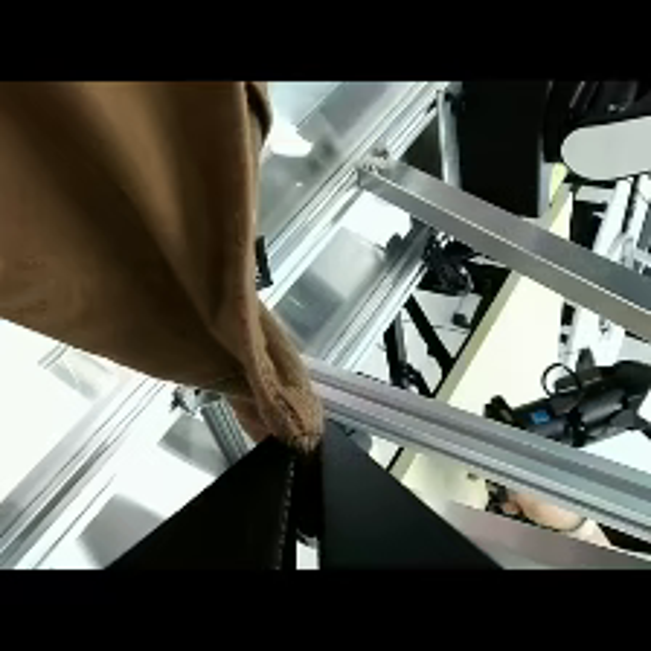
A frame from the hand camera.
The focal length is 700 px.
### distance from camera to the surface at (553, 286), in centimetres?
38.6 cm.

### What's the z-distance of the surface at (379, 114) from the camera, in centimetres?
50.6 cm.

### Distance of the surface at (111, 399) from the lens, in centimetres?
35.2 cm.

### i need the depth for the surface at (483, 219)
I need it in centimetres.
42.2 cm.

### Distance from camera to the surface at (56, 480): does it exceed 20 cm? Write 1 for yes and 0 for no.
1

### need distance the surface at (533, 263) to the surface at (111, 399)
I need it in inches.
9.5 in.

